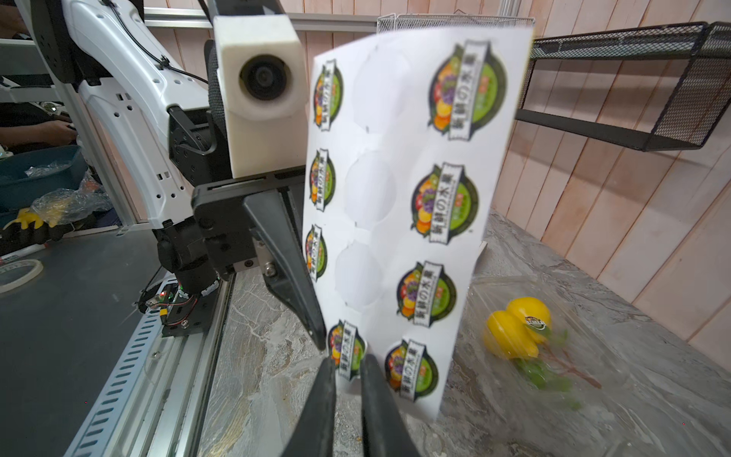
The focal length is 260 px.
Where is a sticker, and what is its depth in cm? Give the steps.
Position in the image: (468, 83)
Edge pixels: (439, 69), (497, 111)
Span in pixels = sqrt((497 - 439)**2 + (111 - 69)**2) = 72 px
Real span ~ 1.7 cm
Depth = focal length * real span / span in pixels = 260 * 1.7 / 72 = 6.1 cm
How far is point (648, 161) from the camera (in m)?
0.448
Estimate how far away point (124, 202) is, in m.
0.669
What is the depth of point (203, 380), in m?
0.354
